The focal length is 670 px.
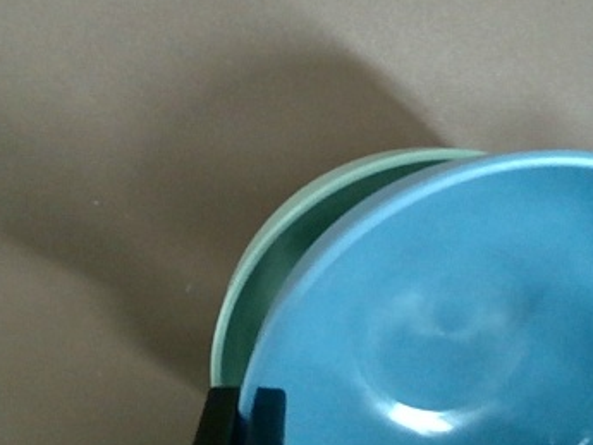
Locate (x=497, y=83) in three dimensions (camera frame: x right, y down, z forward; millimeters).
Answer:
(73, -50, 240)

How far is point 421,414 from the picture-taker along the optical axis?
0.209 meters

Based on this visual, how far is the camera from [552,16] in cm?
23.5

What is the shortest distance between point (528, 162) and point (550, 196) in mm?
39

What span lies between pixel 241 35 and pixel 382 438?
13.6cm

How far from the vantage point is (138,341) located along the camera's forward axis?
0.247 m

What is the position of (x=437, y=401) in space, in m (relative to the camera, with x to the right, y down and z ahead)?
(0.044, 0.055, 0.209)

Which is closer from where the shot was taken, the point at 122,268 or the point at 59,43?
the point at 59,43

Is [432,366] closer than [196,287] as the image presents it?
Yes

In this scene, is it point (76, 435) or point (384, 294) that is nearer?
point (384, 294)

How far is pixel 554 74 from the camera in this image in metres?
0.242

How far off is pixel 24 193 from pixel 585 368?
186 millimetres

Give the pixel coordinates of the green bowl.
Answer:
(308,229)

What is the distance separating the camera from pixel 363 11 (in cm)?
22.3

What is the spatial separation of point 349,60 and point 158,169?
0.075 metres

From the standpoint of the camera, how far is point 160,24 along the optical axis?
213mm

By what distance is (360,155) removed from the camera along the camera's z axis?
239 mm

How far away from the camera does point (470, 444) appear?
0.208 m
